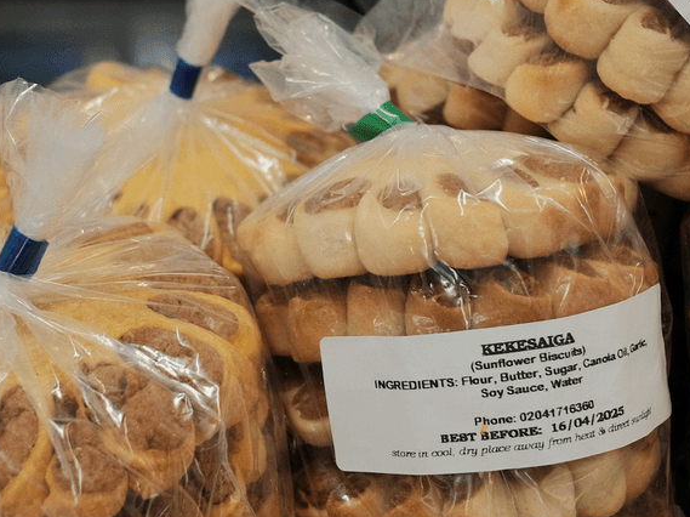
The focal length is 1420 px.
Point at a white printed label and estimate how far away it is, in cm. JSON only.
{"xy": [497, 391], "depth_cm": 38.6}
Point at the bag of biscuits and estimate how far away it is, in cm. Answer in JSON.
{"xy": [460, 367], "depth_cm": 38.6}
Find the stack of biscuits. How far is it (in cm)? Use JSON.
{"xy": [46, 430], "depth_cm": 35.9}
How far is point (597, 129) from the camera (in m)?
0.42
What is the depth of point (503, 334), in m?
0.38
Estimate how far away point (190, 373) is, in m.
0.37
